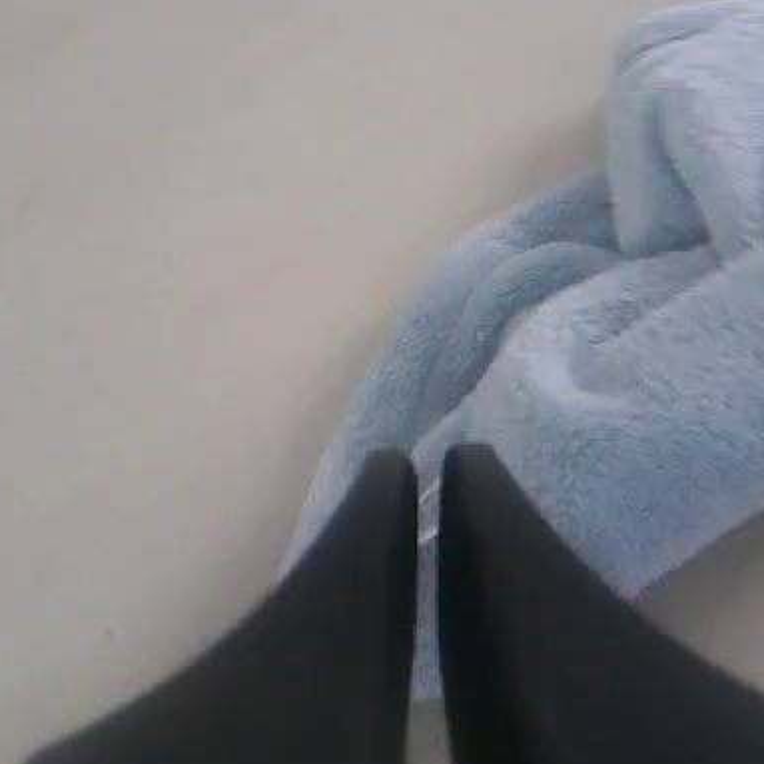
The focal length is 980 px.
right of the claw: the towel at pixel [749, 288]? Answer: yep
Tell me the distance between the camera and the towel at pixel [749, 288]. (Unit: millimeters) Answer: That's 249 millimetres.
